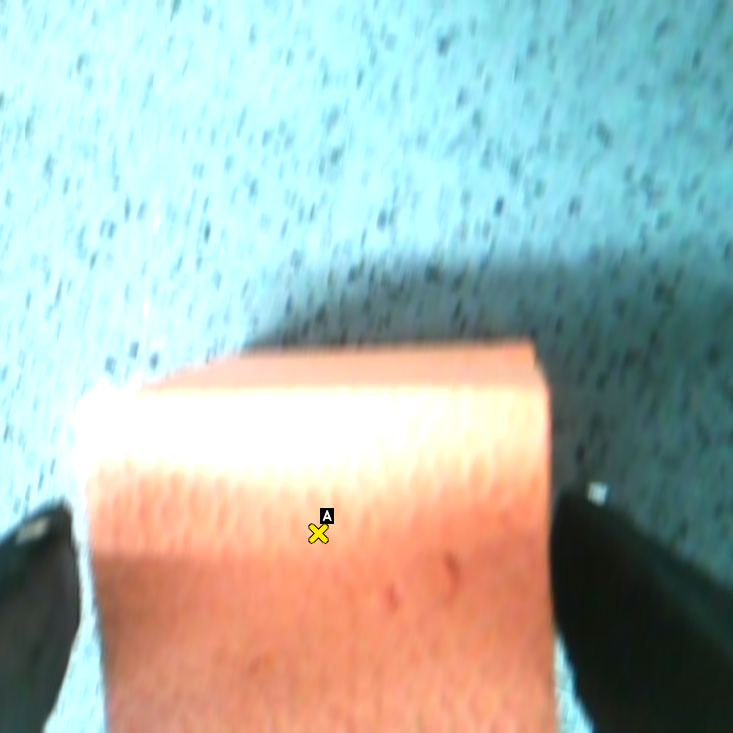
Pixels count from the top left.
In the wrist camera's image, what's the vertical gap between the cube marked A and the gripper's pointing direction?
Shift 1.8 cm up to line up.

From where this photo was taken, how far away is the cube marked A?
Its depth is about 9.0 cm.

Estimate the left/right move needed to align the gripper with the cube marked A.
0.2 cm to the left, roughly.

